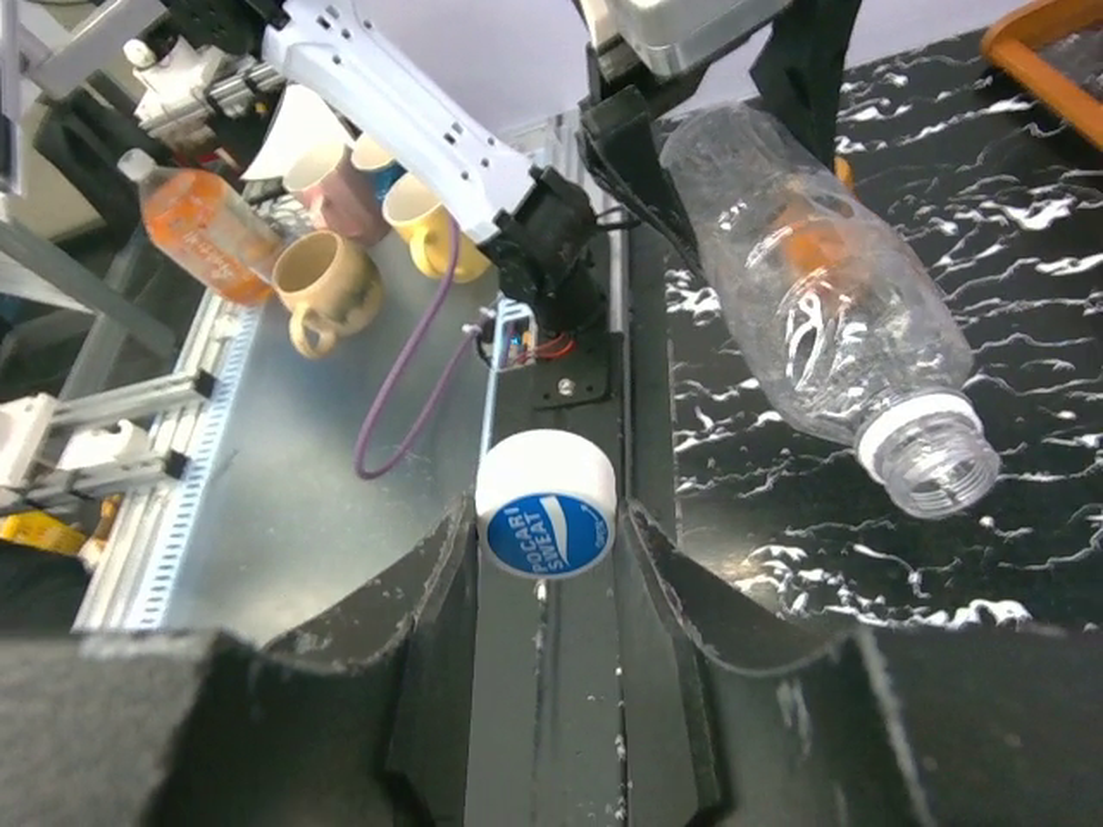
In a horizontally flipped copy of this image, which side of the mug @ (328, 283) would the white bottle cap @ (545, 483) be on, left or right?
left
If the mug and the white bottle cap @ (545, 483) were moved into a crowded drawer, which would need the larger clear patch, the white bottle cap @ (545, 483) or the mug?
the mug
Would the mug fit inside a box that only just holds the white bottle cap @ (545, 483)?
no
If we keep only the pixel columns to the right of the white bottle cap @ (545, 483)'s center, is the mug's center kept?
no
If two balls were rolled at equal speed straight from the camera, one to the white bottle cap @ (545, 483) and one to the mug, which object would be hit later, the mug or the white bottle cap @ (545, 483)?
the mug
